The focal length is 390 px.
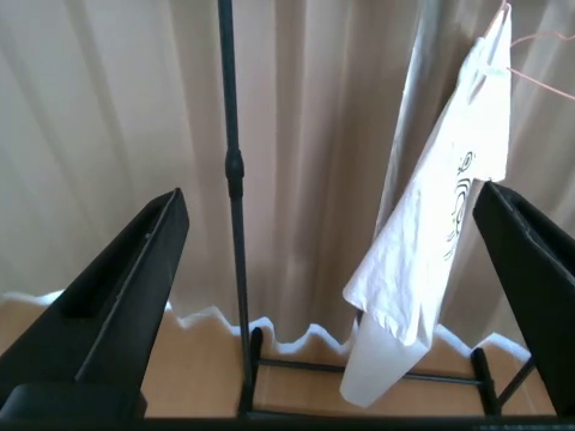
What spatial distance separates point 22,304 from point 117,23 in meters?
1.279

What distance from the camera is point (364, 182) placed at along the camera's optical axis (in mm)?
959

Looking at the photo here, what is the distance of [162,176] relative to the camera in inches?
42.43

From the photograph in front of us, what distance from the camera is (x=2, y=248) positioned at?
1424 millimetres

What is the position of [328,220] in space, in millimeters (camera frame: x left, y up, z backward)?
(-117, -15, -1083)

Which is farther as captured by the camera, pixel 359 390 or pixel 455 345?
pixel 455 345

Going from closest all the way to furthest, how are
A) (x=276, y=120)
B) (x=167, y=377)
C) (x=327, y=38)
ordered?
(x=327, y=38) → (x=276, y=120) → (x=167, y=377)

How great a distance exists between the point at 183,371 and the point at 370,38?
1160mm

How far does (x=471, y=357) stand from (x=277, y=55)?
1.212 meters

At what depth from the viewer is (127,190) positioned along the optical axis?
1.142 metres

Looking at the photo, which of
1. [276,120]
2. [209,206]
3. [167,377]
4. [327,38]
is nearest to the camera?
[327,38]

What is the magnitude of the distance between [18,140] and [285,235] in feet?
2.535

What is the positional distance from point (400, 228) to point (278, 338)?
101.0 cm

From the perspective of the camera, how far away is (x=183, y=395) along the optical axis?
125.7cm

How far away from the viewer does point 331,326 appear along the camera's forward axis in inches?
54.28

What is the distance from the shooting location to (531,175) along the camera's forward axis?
2.970 ft

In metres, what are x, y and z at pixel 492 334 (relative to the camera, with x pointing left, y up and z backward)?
(-0.735, -0.426, -1.355)

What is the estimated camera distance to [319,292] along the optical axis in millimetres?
1298

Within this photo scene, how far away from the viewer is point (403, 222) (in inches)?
19.04

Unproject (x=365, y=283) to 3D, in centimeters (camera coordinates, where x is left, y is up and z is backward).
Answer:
(-11.4, -9.8, -56.1)

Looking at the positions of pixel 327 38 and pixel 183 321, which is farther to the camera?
pixel 183 321

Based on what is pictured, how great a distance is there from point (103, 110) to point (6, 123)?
306 millimetres

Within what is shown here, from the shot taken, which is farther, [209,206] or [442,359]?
[442,359]
